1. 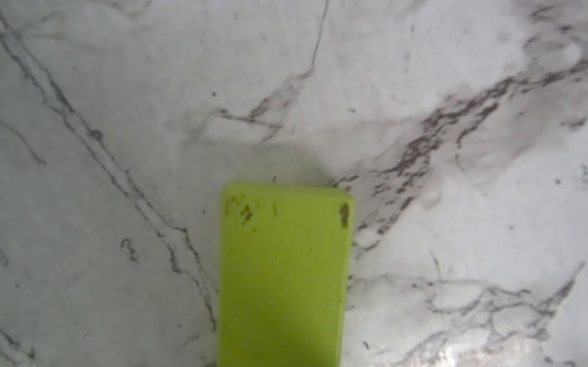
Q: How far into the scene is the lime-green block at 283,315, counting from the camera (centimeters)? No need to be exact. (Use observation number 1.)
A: 8 centimetres
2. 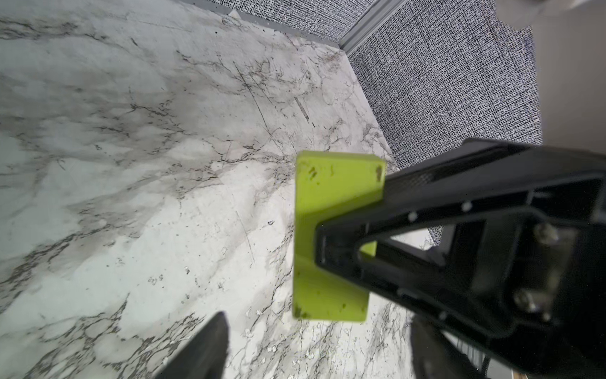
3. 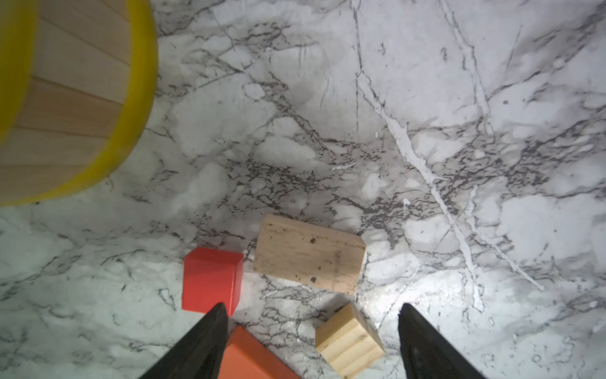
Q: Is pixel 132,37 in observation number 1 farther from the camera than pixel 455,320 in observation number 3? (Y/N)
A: N
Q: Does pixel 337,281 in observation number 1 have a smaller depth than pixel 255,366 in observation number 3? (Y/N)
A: Y
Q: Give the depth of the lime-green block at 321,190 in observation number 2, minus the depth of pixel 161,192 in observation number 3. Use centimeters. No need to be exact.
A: -5 centimetres
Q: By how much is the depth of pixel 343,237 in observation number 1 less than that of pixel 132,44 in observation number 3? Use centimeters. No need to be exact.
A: 2 centimetres
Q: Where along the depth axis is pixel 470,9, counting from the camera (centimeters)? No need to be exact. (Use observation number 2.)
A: 50 centimetres
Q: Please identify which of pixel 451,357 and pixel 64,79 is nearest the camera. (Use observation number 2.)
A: pixel 451,357
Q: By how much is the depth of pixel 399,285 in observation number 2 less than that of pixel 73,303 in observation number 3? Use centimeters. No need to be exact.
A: 6 centimetres
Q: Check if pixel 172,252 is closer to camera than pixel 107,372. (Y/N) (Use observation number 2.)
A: N
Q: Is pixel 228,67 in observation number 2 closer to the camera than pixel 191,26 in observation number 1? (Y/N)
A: N
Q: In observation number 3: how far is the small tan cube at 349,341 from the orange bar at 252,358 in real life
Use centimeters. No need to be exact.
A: 6 centimetres
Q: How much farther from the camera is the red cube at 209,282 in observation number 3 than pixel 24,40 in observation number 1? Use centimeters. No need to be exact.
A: 4 centimetres
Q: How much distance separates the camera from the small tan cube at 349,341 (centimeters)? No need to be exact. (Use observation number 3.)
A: 13 centimetres
